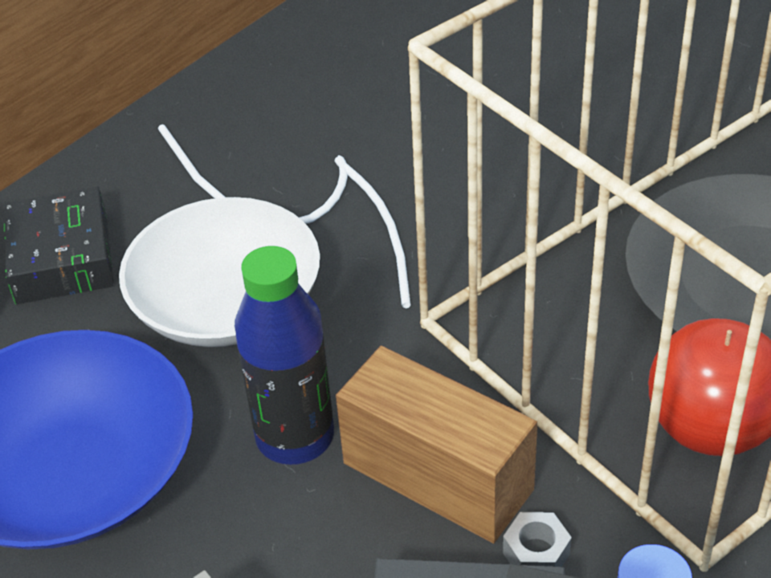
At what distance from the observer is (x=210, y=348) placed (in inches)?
34.56

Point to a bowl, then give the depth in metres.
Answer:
(204, 266), 0.925 metres

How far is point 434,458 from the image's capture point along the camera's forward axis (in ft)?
2.43

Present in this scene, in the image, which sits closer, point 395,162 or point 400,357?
point 400,357

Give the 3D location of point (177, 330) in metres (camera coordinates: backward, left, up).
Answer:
(-0.878, 0.135, -0.027)

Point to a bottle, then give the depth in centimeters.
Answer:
[283,359], 74.2 centimeters

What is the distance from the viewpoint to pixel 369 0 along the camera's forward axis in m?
1.15

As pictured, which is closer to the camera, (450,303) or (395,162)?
(450,303)

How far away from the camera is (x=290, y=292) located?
724 millimetres

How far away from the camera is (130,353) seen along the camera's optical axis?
83.4 cm

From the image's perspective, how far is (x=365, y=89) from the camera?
1063 millimetres

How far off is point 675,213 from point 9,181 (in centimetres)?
66.0

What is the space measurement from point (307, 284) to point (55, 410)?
0.18m

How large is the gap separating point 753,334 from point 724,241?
32.3 cm

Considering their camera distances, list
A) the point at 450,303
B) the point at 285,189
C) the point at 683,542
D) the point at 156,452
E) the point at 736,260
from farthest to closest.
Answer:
the point at 285,189 → the point at 450,303 → the point at 156,452 → the point at 683,542 → the point at 736,260

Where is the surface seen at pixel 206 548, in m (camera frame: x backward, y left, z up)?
(-0.770, 0.101, -0.148)

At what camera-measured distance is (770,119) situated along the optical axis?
101.3cm

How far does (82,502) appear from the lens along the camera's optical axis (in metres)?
0.79

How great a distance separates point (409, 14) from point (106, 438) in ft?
1.59
